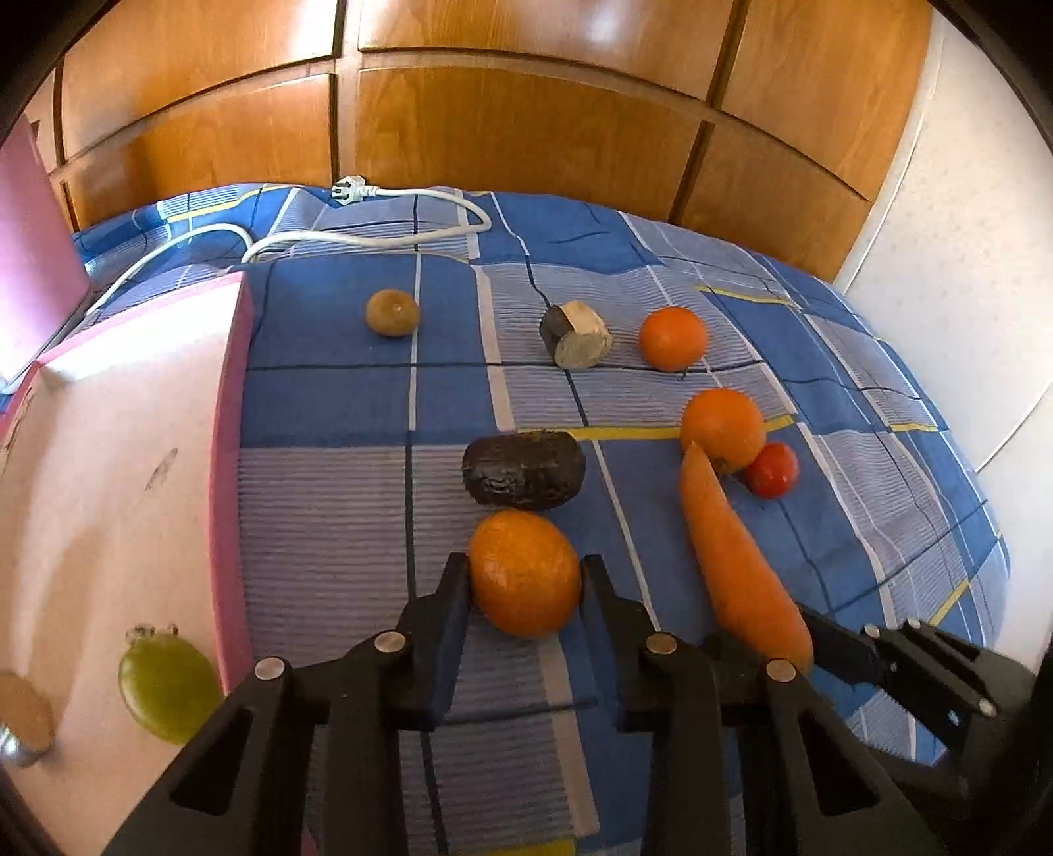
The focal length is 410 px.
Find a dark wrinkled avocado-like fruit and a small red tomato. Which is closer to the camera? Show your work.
Dark wrinkled avocado-like fruit: pixel (532, 471), depth ≈ 12.4 cm
Small red tomato: pixel (773, 473), depth ≈ 15.9 cm
Depths: 12.4 < 15.9
Answer: dark wrinkled avocado-like fruit
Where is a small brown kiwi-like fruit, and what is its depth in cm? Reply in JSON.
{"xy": [393, 313], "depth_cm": 18.5}
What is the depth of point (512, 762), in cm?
9.2
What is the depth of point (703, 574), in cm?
14.1
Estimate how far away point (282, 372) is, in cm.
16.9
